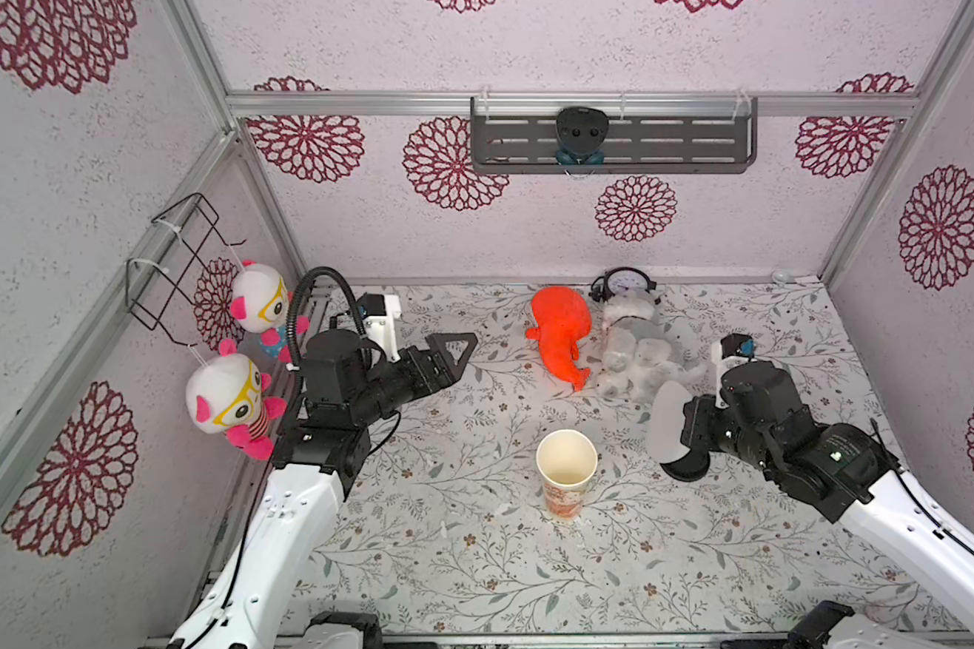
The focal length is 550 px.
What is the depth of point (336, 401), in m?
0.586
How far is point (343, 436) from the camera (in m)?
0.579
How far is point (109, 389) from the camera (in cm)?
71.7
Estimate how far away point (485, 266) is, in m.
1.258
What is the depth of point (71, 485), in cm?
66.0
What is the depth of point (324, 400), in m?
0.587
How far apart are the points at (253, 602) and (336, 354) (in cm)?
23.9
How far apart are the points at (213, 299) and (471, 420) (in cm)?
49.2
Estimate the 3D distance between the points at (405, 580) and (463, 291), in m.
0.613
